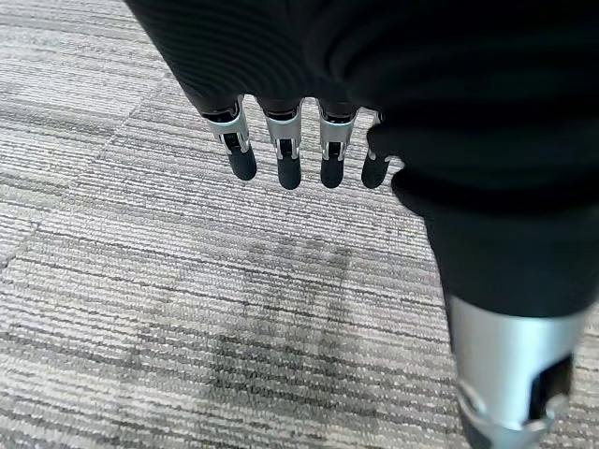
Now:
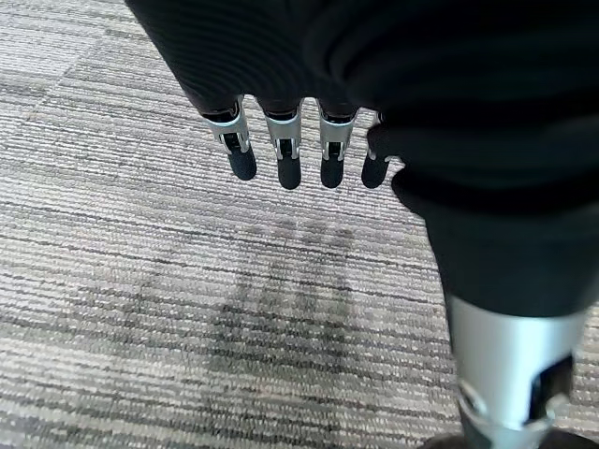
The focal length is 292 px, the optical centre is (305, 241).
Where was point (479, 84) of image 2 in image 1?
on the gripper
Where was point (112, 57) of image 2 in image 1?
[173, 99]
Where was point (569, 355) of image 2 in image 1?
on the gripper
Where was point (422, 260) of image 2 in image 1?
hidden
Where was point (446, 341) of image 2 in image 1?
hidden
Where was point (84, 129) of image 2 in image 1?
[151, 168]
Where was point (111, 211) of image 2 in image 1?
[178, 248]
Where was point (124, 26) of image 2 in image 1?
hidden
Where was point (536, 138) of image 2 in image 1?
on the gripper
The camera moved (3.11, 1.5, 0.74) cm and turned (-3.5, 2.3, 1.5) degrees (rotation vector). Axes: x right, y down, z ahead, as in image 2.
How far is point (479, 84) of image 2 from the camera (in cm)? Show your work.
In image 1: it moves with the camera, so can't triangulate
Estimated depth ≈ 4.6 cm
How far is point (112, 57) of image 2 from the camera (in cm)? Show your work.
In image 1: (173, 99)
Lens distortion: small
With the camera's turn undone = (173, 99) rotated by (3.5, -2.3, -1.5) degrees = (150, 77)
Parallax in x = 150 - 112 = 38 px
Pixels from centre = 150 - 305 = -155 px
Depth = (focal length × move right - pixels from centre × move ahead) / parallax = (292 × 3.11 - (-155) × 0.74) / 38 = (908.12 - (-114.7)) / 38 = 1022.82 / 38 = 26.9 cm
